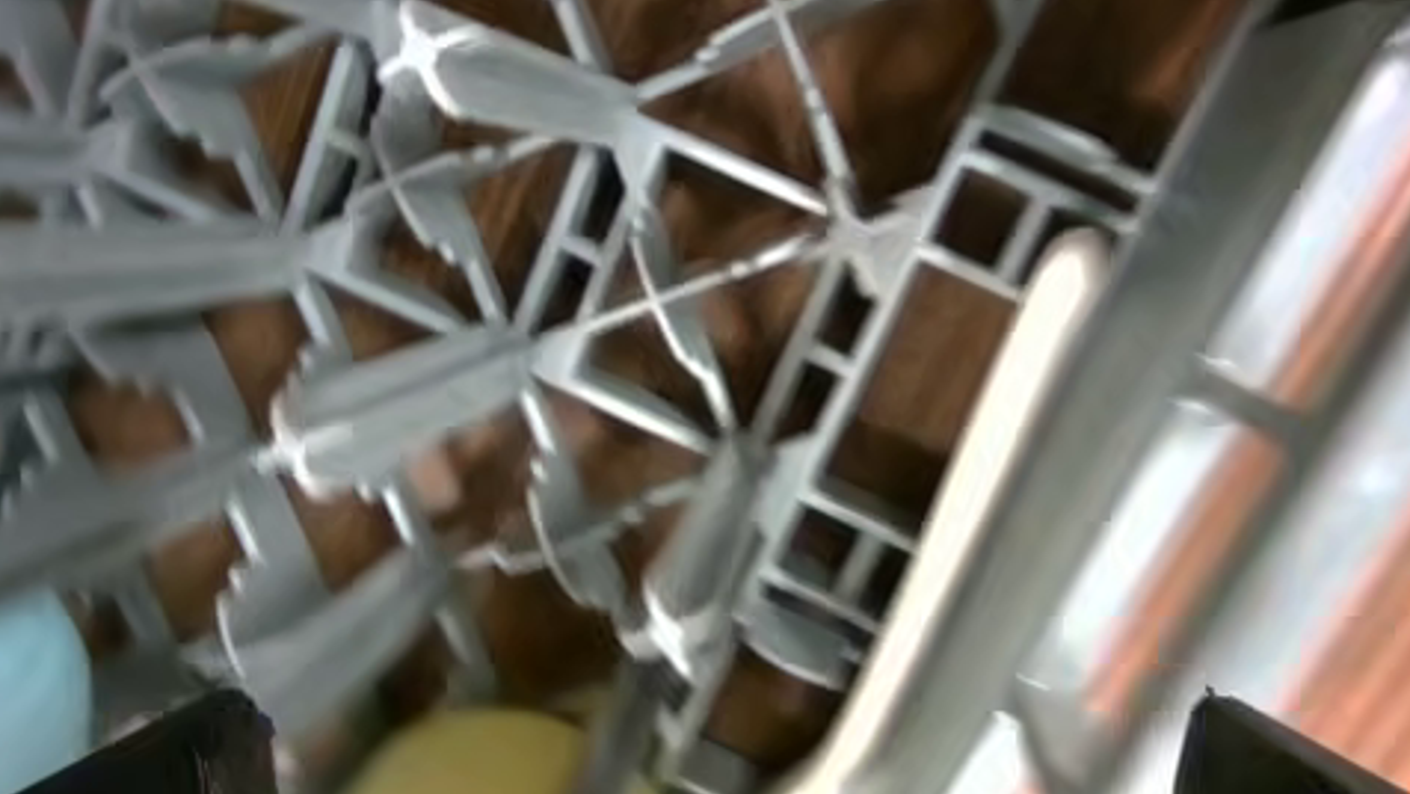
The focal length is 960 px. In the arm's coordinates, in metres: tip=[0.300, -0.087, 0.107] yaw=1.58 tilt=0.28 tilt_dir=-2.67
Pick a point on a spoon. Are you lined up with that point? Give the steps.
Spoon: at (996, 434)
Where the gripper would land: (789, 480)
Gap right in the picture: about 0.039 m
Gap up in the picture: about 0.011 m
Picture right, in the arm's axes = (cos(yaw), sin(yaw)) = (cos(1.58), sin(1.58)) = (-0.009, 1.000)
Picture up, in the arm's axes = (-sin(yaw), cos(yaw)) = (-1.000, -0.009)
Move = gap right * picture right + gap up * picture up = 0.039 * (-0.009, 1.000) + 0.011 * (-1.000, -0.009) = (-0.011, 0.039) m
Target = tip + move = (0.300, -0.087) + (-0.011, 0.039) = (0.289, -0.048) m
Distance to move = sqrt((-0.011)^2 + 0.039^2) = 0.041 m
Lined up (within 0.02 m)? 0.041 >= 0.02, so no
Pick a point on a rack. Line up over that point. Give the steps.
Rack: at (537, 78)
Where the gripper would land: (789, 480)
Gap right in the picture: about -0.031 m
Gap up in the picture: about 0.069 m
Picture right, in the arm's axes = (cos(yaw), sin(yaw)) = (cos(1.58), sin(1.58)) = (-0.009, 1.000)
Picture up, in the arm's axes = (-sin(yaw), cos(yaw)) = (-1.000, -0.009)
Move = gap right * picture right + gap up * picture up = -0.031 * (-0.009, 1.000) + 0.069 * (-1.000, -0.009) = (-0.069, -0.032) m
Target = tip + move = (0.300, -0.087) + (-0.069, -0.032) = (0.231, -0.119) m
Distance to move = sqrt((-0.069)^2 + (-0.032)^2) = 0.076 m
Lined up already (within 0.02 m)? 0.076 >= 0.02, so no
